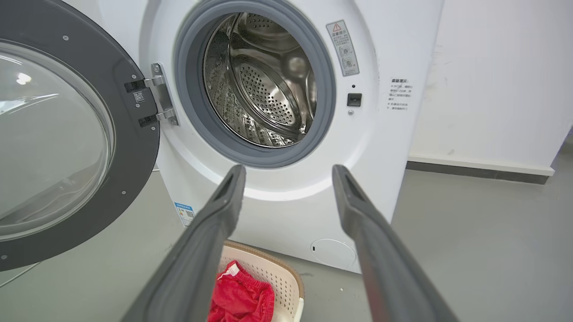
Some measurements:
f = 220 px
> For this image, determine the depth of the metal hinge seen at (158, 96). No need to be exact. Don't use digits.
forty-nine centimetres
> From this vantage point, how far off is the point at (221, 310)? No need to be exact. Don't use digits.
forty-seven centimetres
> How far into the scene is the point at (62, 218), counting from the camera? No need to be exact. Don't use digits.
forty centimetres
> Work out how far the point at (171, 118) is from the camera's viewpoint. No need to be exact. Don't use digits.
fifty-three centimetres
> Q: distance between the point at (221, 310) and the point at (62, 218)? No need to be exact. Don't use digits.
thirty-six centimetres
